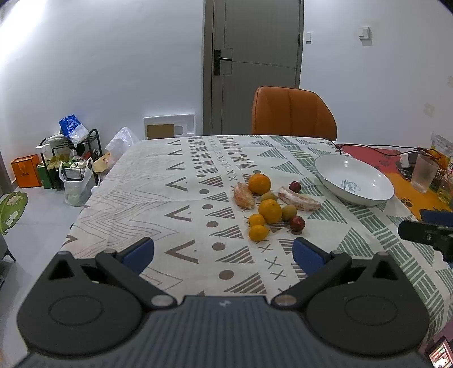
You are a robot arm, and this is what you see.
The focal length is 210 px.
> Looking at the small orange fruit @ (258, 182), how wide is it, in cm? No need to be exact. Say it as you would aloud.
four centimetres
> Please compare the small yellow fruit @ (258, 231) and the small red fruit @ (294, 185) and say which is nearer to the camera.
the small yellow fruit
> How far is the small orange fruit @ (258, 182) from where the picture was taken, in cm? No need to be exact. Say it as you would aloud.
thirty-eight centimetres
